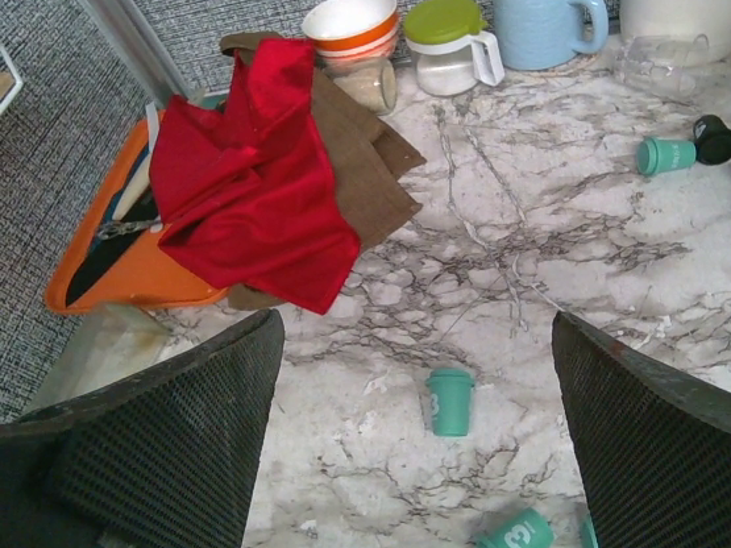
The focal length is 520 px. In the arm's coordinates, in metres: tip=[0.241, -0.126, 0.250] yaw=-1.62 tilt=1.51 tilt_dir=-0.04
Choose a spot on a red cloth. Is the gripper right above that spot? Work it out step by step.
Red cloth: pixel (241, 177)
Spot straight below the gripper: (481, 498)
Gap right in the image ≈ -0.208 m
Gap up in the image ≈ 0.287 m
Image right, in the arm's axes = (cos(yaw), sin(yaw)) = (cos(-1.62), sin(-1.62)) = (-0.049, -0.999)
Image up, in the arm's axes = (-sin(yaw), cos(yaw)) = (0.999, -0.049)
Move = gap right × image right + gap up × image up = -0.208 × (-0.049, -0.999) + 0.287 × (0.999, -0.049) = (0.297, 0.194) m
Target = tip + move = (0.241, -0.126) + (0.297, 0.194) = (0.538, 0.068) m
Length of the move = √(0.297² + 0.194²) = 0.355 m
Lined up (within 0.02 m)? 0.355 ≥ 0.02, so no
